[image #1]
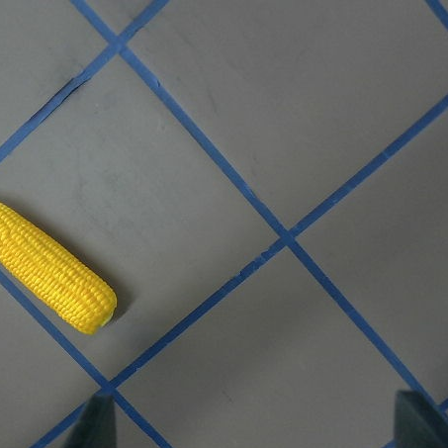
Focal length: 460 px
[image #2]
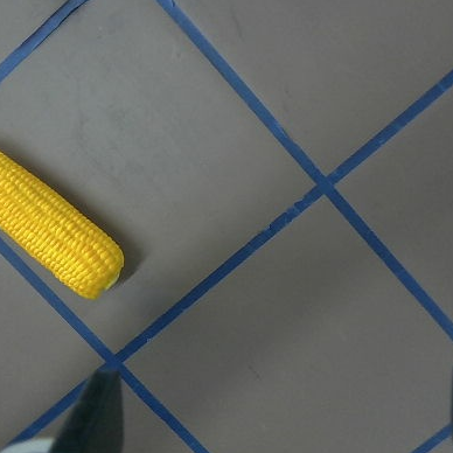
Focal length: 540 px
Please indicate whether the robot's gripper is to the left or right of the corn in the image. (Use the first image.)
right

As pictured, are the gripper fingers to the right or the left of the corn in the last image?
right

